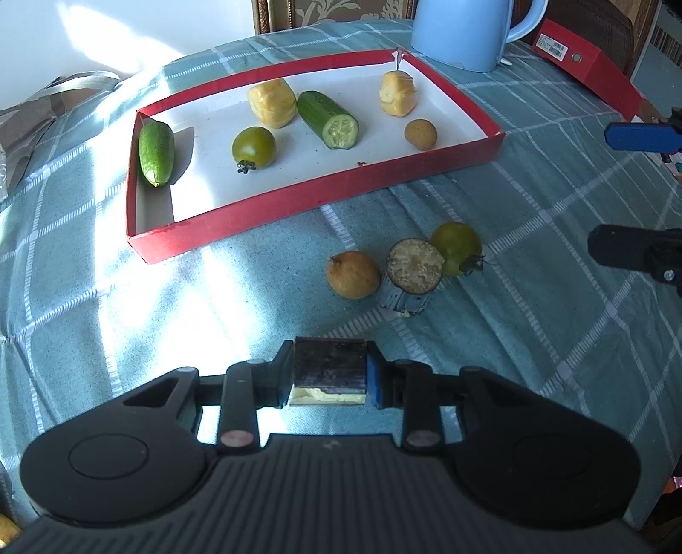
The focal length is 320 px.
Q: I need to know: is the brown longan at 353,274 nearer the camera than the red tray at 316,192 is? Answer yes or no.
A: yes
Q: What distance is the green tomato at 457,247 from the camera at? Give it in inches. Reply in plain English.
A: The range from the camera to the green tomato at 457,247 is 7.2 inches.
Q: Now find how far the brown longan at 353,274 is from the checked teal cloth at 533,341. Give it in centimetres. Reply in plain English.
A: Straight-line distance, the checked teal cloth at 533,341 to the brown longan at 353,274: 13.4 centimetres.
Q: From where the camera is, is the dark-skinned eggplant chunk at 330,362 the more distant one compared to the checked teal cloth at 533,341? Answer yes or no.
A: no
